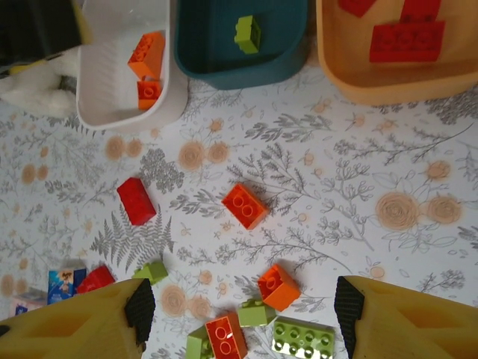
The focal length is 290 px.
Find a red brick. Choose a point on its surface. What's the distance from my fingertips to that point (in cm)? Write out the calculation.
Where the fingertips would meet: pixel (244, 290), depth ~ 9.3 cm
Red brick: pixel (135, 200), depth ~ 40.6 cm
Forward = object depth - fingertip depth = 40.6 - 9.3 = 31.3 cm
Right of the fingertips ~ -14.9 cm
Down from the fingertips ~ -0.6 cm
Total distance = sqrt(forward**2 + right**2 + down**2) = sqrt(31.3**2 + (-14.9)**2 + (-0.6)**2) = 34.7 cm
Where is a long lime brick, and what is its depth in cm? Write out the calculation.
Location: (303, 338)
Edge pixels: (272, 334), (334, 345)
Apparent span = sqrt((334 - 272)**2 + (345 - 334)**2) = 63 px
Physical span ~ 6.4 cm
Distance = focal length * physical span / apparent span = 290 * 6.4 / 63 = 29.5 cm
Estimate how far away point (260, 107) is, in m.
0.374
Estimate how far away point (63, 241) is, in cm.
47.9
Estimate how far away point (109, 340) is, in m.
0.064
